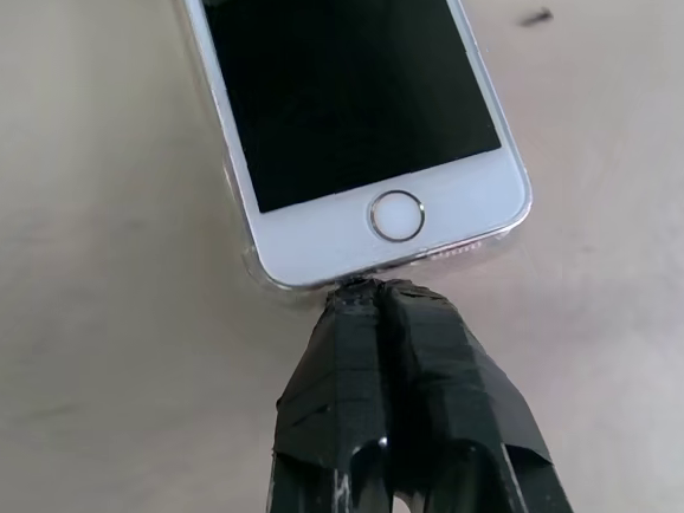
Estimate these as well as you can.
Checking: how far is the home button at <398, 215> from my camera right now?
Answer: 9.9 centimeters.
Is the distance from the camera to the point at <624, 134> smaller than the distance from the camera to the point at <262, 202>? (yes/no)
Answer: No.
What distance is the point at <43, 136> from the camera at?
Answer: 10.5 centimeters.
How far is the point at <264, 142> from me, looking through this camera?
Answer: 9.7 centimeters.
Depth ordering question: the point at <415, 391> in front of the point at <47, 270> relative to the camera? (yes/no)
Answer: Yes.
